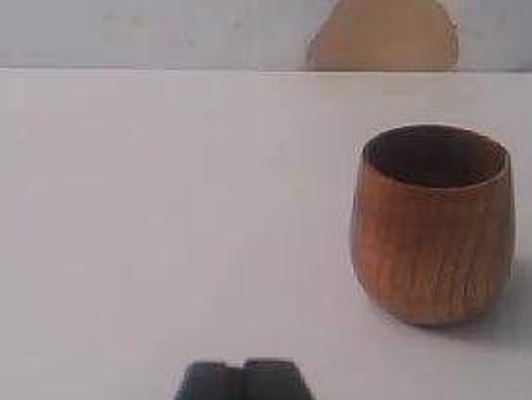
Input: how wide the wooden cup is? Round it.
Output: Approx. 7 cm
